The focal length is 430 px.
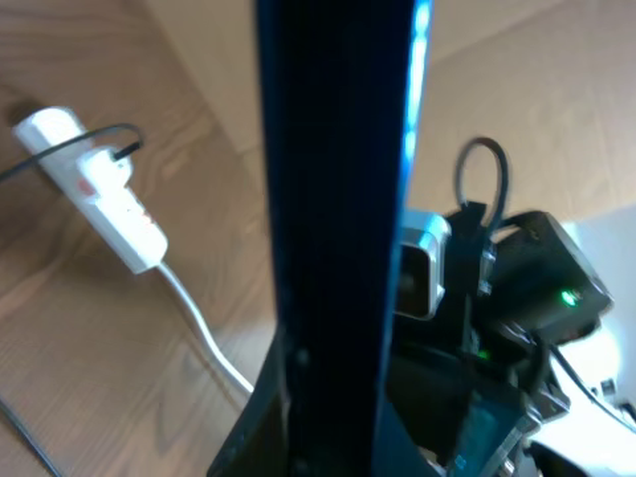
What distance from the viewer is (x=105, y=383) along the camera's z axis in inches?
17.57

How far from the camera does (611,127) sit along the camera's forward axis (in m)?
0.74

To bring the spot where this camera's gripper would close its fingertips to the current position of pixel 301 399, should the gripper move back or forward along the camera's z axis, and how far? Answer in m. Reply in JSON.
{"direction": "back", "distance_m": 0.036}

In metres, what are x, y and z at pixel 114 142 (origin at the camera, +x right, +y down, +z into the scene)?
(-0.274, -0.130, 0.588)

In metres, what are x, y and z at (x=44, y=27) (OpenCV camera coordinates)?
(-0.343, -0.265, 0.547)

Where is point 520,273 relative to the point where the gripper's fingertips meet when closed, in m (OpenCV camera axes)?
(0.110, -0.014, 0.139)

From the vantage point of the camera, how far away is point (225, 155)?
87.3 cm

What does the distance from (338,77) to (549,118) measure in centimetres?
84.7

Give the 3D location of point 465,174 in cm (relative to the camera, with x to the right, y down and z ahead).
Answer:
(29.2, -12.7, 84.0)

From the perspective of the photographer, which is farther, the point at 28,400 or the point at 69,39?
the point at 69,39

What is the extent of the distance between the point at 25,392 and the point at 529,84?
0.82 m

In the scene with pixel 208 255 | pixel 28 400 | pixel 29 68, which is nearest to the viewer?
pixel 28 400

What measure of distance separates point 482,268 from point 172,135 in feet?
2.04

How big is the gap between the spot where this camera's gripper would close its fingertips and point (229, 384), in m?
0.57

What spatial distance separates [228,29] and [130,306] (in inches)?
21.53

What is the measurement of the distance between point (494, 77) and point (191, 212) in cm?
56.3

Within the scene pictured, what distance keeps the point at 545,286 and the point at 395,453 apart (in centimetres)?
20.1

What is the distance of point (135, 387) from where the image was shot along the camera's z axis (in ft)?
1.57

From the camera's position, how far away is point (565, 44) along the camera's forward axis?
688 mm

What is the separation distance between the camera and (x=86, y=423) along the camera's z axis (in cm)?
41.4

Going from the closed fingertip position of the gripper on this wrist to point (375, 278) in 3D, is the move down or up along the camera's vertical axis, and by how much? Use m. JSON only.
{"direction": "up", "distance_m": 0.029}

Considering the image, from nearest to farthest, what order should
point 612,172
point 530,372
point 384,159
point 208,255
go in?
point 384,159
point 530,372
point 208,255
point 612,172

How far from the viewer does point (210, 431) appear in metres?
0.56

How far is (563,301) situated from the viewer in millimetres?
226

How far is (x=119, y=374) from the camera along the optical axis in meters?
0.47

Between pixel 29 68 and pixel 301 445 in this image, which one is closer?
pixel 301 445

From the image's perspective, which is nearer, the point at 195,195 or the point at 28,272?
the point at 28,272
